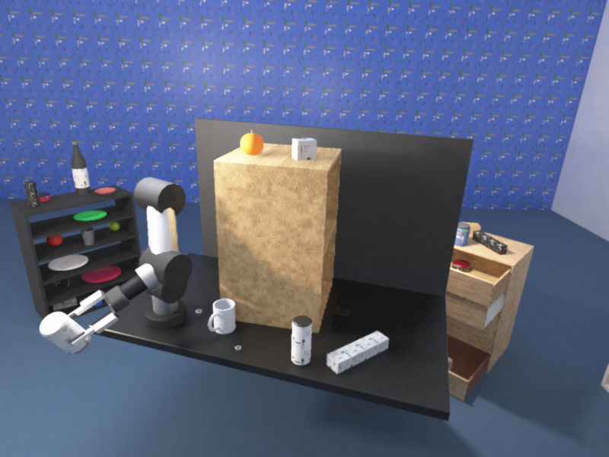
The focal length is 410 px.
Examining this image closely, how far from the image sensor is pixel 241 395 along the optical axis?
1.874m

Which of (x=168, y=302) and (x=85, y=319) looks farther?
(x=85, y=319)

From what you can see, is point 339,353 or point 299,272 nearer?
point 339,353

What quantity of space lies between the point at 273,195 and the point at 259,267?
0.235 metres

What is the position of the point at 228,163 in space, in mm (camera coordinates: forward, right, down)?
(1141, -210, -181)

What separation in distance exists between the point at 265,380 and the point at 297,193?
1.188 metres

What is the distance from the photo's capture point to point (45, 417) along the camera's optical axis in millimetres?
1725

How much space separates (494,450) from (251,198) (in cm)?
142.0

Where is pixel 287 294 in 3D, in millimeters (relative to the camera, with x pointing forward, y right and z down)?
(1254, -52, 201)

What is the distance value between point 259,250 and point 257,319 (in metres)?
0.244

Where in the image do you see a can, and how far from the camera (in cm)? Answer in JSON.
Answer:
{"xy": [63, 332], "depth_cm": 101.0}

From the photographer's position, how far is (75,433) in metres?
1.654

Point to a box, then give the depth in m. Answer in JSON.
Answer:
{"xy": [304, 148], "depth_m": 1.192}

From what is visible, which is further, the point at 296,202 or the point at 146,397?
the point at 146,397

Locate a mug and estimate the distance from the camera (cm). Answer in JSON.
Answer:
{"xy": [223, 317], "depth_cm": 123.9}

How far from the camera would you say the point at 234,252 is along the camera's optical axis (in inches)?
48.75

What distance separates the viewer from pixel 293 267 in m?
1.217

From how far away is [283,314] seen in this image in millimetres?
1284

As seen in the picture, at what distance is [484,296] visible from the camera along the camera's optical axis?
5.682 feet

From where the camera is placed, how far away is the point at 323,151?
1343 millimetres
